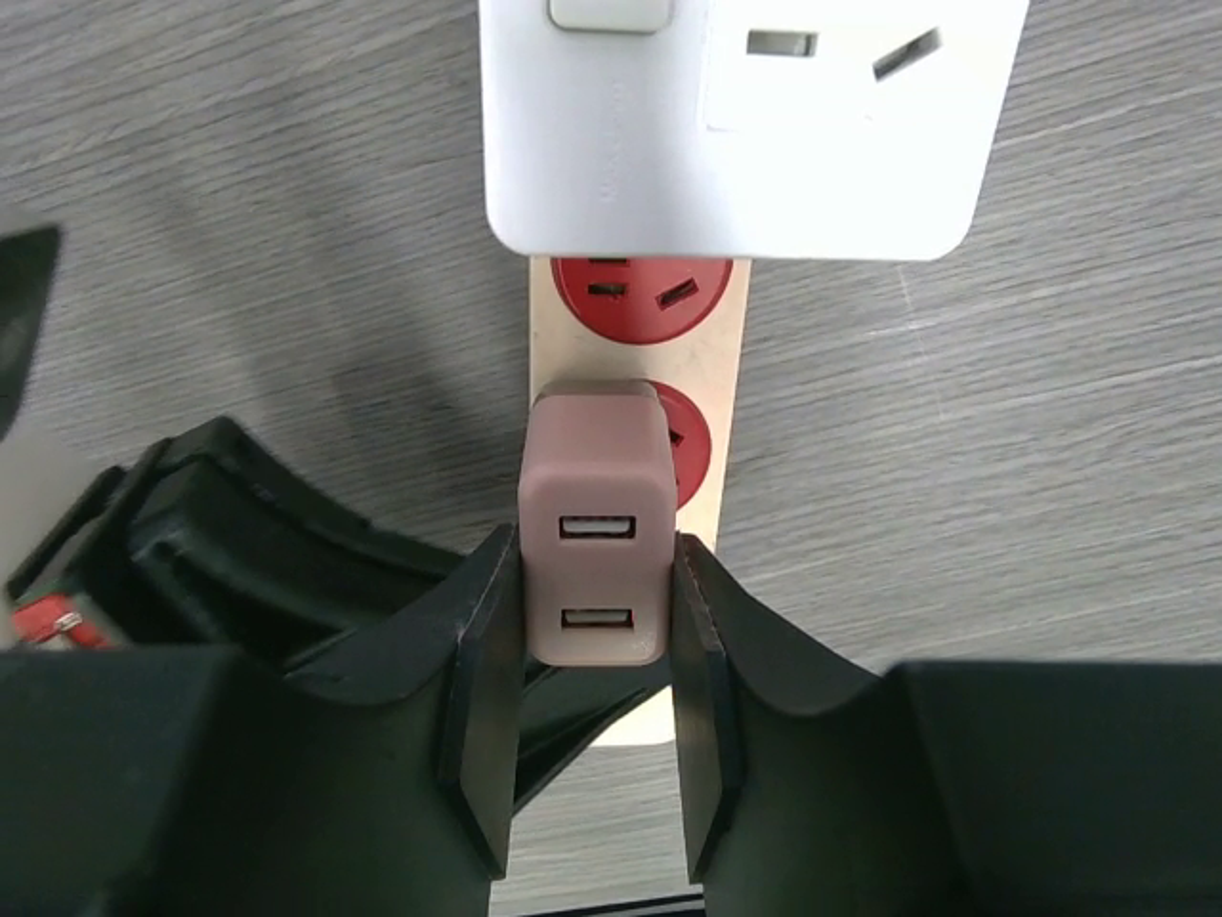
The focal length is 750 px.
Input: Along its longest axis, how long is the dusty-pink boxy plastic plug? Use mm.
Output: About 52mm
